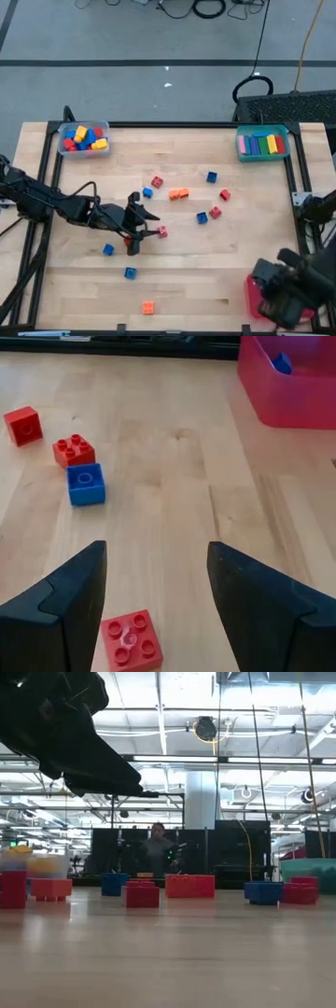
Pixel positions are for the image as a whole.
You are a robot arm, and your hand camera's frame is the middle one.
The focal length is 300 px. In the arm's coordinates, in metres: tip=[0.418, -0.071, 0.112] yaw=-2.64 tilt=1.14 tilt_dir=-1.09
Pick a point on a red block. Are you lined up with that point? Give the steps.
Red block: pixel (132, 639)
Spot straight below the gripper: (140, 654)
Gap right in the image: about -0.005 m
Gap up in the image: about 0.009 m
Image right, in the arm's axes = (cos(yaw), sin(yaw)) = (cos(-2.64), sin(-2.64)) = (-0.877, -0.481)
Image up, in the arm's axes = (-sin(yaw), cos(yaw)) = (0.481, -0.877)
Move = gap right * image right + gap up * image up = -0.005 * (-0.877, -0.481) + 0.009 * (0.481, -0.877) = (0.009, -0.005) m
New position = tip + move = (0.418, -0.071) + (0.009, -0.005) = (0.427, -0.076) m
Length of the move = sqrt(0.009^2 + (-0.005)^2) = 0.010 m
Lined up (within 0.02 m)? 0.010 < 0.02, so yes
